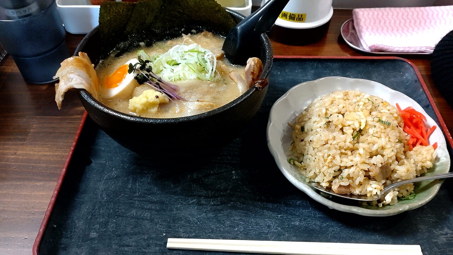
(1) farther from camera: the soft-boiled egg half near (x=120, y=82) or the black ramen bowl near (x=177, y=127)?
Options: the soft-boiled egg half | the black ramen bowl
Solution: the soft-boiled egg half
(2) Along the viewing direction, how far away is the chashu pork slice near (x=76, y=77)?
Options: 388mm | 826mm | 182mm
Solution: 388mm
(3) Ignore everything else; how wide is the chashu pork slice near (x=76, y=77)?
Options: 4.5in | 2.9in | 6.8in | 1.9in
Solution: 1.9in
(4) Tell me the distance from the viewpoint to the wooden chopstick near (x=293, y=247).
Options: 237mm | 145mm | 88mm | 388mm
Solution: 388mm
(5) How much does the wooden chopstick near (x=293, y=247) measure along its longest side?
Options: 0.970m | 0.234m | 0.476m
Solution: 0.234m
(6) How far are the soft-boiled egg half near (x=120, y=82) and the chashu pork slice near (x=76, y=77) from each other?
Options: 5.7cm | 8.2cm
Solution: 5.7cm
